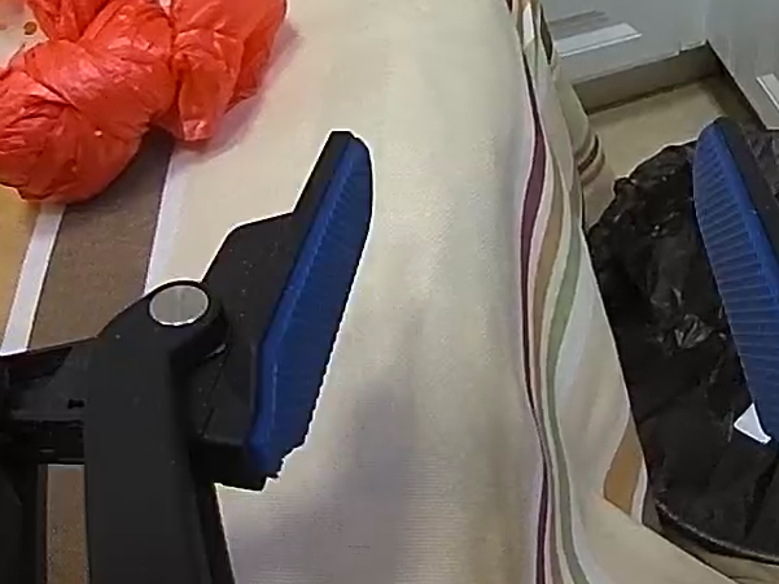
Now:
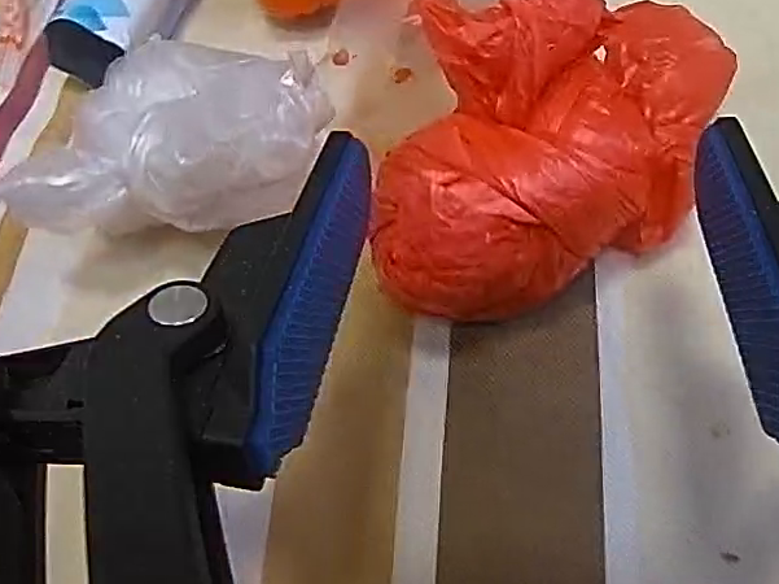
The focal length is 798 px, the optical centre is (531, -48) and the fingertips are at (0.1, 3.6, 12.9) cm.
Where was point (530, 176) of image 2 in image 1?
[62, 70]
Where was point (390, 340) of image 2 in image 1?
[20, 226]
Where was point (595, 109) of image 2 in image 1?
[122, 21]
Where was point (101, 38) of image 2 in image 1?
out of view
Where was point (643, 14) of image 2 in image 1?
out of view
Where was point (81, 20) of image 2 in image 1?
out of view
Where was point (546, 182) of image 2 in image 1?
[71, 73]
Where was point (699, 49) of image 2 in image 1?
out of view
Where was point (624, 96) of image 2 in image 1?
[153, 12]
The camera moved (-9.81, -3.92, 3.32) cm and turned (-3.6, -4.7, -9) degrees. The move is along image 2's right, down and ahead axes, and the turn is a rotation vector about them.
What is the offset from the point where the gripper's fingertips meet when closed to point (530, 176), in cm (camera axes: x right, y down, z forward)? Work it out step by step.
Same point in image 1: (62, 70)
Lens distortion: too large to triangulate
Depth ≈ 13.8 cm
Right of the camera = (x - centre x) × depth / focal length = (530 - 531) × 13.8 / 798 = 0.0 cm
Down from the camera = (y - centre y) × depth / focal length = (176 - (-48)) × 13.8 / 798 = 3.9 cm
Offset = (right, down, depth) - fingertips = (0.0, 3.9, 13.8) - (0.1, 3.6, 12.9) = (-0.1, 0.3, 0.9) cm
Between the fingers? maybe
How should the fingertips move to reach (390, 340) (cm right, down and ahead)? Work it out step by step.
Same point in image 1: (20, 226)
Lens distortion: too large to triangulate
Depth ≈ 14.8 cm
Right of the camera ≈ -2.9 cm
Down from the camera ≈ 7.9 cm
Offset = (right, down, depth) - fingertips = (-2.9, 7.9, 14.8) - (0.1, 3.6, 12.9) = (-3.0, 4.3, 1.9) cm
Between the fingers? no
